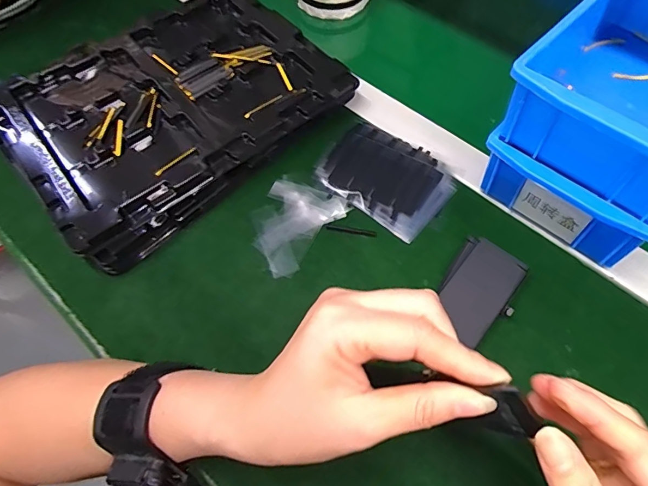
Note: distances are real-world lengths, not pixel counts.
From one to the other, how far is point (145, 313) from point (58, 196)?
117 mm

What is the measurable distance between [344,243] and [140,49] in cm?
29.3

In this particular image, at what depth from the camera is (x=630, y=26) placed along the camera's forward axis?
13.93 inches

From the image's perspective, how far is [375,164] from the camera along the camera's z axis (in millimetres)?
377

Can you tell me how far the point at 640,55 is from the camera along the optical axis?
1.116ft

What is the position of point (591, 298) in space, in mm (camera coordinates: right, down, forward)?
(204, 42, 314)

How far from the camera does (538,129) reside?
11.03 inches

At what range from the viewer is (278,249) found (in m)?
0.353

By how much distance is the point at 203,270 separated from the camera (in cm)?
34.7

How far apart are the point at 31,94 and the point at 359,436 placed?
43.4cm

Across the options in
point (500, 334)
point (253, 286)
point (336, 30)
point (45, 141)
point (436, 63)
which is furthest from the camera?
point (436, 63)

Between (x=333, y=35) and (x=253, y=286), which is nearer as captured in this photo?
(x=253, y=286)

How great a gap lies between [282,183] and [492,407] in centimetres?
25.6

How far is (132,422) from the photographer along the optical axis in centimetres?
23.2

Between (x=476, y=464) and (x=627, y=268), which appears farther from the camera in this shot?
(x=627, y=268)

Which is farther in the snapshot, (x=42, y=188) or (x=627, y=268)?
(x=42, y=188)

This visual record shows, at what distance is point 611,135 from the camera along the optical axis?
0.800ft

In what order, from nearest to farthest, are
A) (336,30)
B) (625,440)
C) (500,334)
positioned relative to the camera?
(625,440)
(500,334)
(336,30)

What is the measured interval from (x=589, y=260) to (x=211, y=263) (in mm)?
297

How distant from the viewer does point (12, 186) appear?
0.420 metres

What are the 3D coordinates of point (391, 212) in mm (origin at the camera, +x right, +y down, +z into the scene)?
(57, -25, 357)

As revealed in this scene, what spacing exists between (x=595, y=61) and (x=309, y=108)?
0.244m

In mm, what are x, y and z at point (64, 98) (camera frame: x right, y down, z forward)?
(-249, -140, 441)
